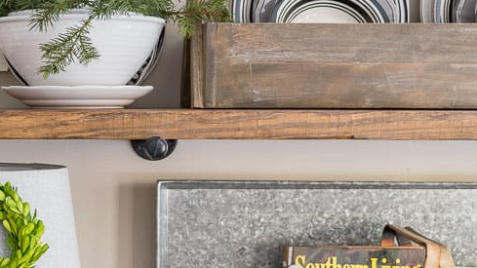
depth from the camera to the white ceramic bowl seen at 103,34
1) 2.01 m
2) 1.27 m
1) 2.01 m
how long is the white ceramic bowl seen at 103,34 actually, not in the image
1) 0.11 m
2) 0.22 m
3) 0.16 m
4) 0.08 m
2) 0.22 m
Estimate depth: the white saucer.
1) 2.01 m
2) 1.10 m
1) 2.01 m
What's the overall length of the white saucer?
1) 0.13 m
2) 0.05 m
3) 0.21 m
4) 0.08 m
3) 0.21 m
